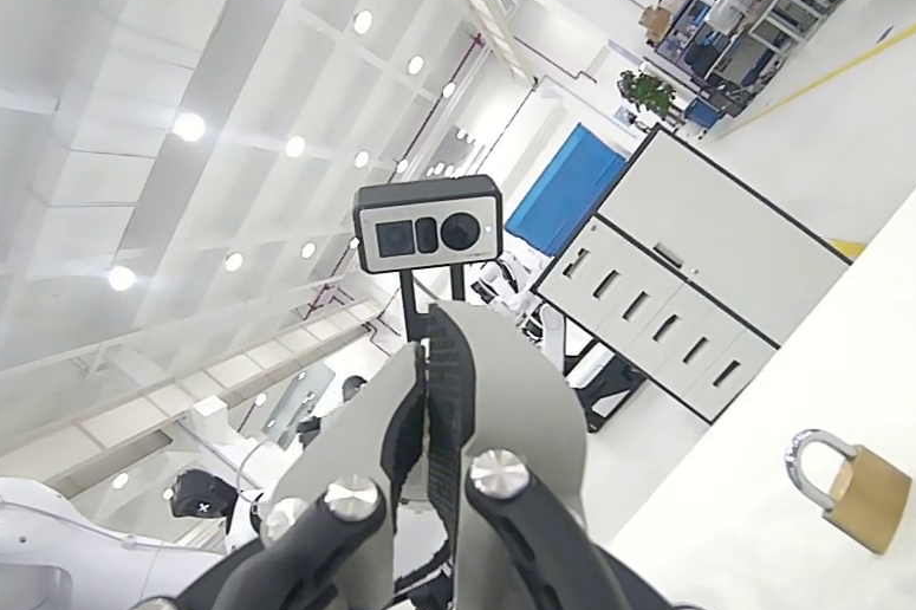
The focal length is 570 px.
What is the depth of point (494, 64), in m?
7.09
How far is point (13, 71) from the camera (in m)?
3.30
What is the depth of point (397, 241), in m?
0.26
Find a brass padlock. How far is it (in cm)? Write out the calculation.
Position in the image: (868, 498)
Edges: (824, 517), (869, 450)
Apparent size = sqrt((869 - 824)^2 + (517 - 450)^2) = 81 px
Physical size ≈ 4.2 cm
Distance = focal length * physical size / apparent size = 570 * 4.2 / 81 = 29.6 cm
